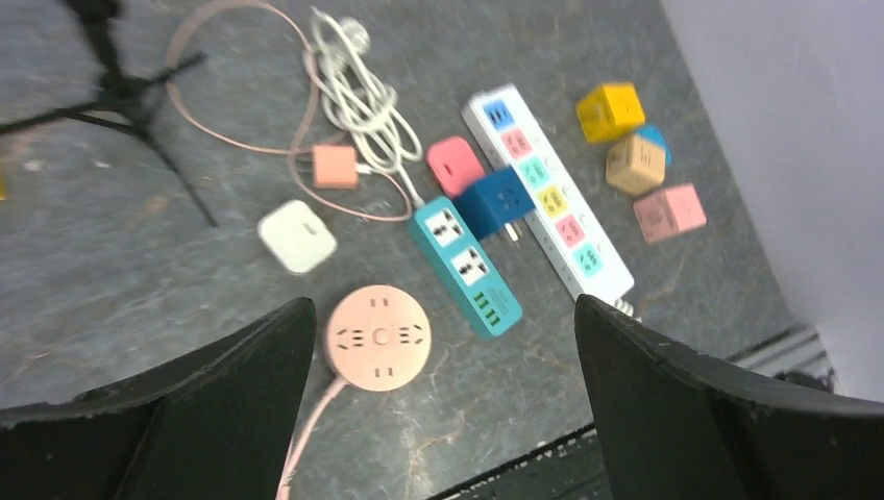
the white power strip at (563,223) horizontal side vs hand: right
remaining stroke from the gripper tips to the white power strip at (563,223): 0.293 m
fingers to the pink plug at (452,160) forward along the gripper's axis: 0.336 m
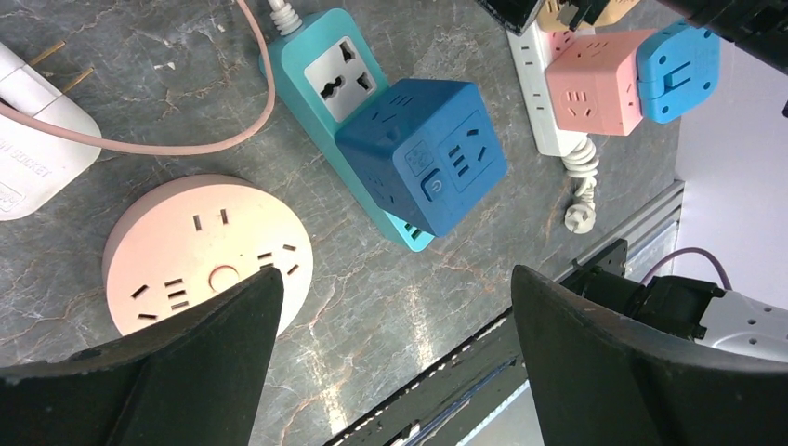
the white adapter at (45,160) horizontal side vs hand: left
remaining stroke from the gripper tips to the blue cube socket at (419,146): 0.065 m
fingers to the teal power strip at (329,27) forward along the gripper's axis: 0.128 m
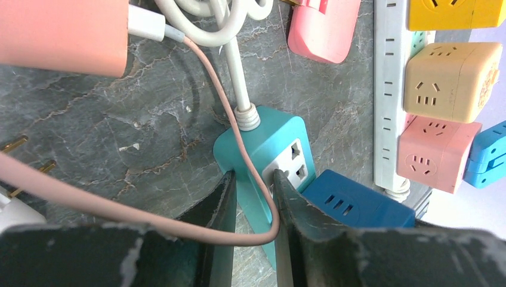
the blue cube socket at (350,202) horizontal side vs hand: right
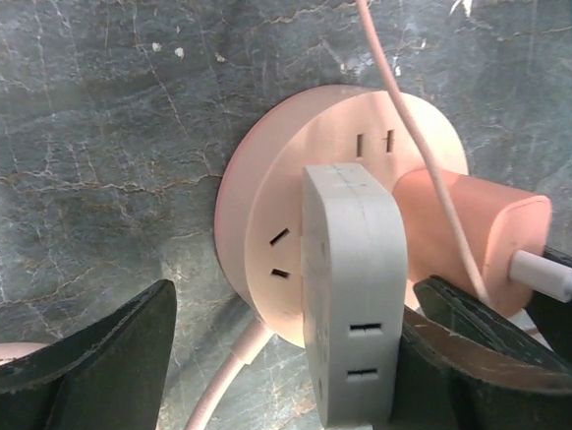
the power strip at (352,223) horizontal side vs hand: right
